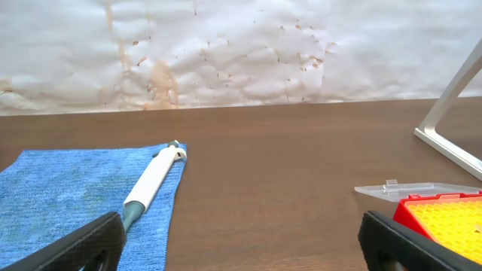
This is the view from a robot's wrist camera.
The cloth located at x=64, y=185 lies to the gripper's left.
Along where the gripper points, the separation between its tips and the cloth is 20.4 centimeters.
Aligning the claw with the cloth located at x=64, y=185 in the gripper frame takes 27.2 centimeters to the left and 15.4 centimeters down.
